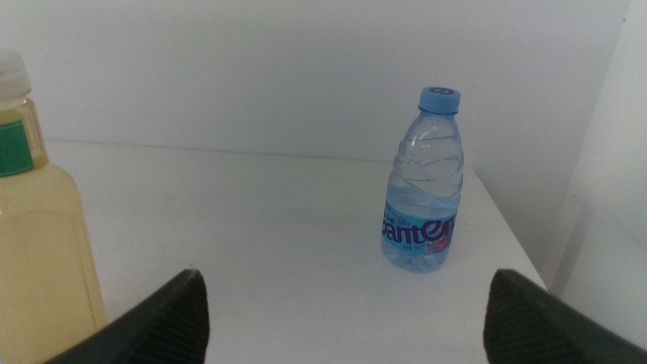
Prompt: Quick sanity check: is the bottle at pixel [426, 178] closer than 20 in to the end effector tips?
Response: yes

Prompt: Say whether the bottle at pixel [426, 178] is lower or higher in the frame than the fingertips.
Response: higher

